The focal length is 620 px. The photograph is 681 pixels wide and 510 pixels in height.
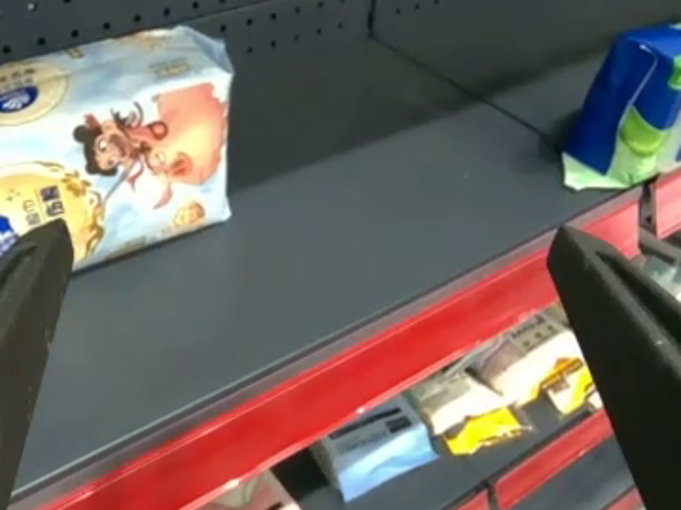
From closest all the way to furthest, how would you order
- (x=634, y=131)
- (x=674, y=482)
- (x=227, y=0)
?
1. (x=674, y=482)
2. (x=634, y=131)
3. (x=227, y=0)

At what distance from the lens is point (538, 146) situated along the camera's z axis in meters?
0.474

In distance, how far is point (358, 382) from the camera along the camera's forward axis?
0.341 m

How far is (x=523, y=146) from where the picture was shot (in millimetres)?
473

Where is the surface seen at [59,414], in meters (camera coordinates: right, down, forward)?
(-0.135, 0.077, 0.285)

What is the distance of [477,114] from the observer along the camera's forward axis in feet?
1.659

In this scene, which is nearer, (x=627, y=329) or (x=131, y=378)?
(x=627, y=329)

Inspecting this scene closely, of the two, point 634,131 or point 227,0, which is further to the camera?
point 227,0

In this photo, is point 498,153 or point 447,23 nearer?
point 498,153

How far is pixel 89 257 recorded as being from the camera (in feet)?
1.101

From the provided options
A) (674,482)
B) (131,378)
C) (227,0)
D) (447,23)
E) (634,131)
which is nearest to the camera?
(674,482)

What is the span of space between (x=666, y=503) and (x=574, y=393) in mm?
731

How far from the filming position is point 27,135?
279 millimetres

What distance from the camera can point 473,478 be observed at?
2.351 feet

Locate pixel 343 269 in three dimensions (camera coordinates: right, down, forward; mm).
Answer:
(0, 8, 362)

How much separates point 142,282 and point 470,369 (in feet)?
1.731

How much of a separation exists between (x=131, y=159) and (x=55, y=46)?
209 millimetres

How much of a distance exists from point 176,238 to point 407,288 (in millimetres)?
141

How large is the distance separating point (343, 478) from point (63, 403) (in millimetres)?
431

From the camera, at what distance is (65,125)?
0.943ft

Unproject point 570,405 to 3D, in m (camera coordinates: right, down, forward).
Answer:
(0.272, 0.181, 0.781)

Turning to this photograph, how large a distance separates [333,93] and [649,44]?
23.6 cm

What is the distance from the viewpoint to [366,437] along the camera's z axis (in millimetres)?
688
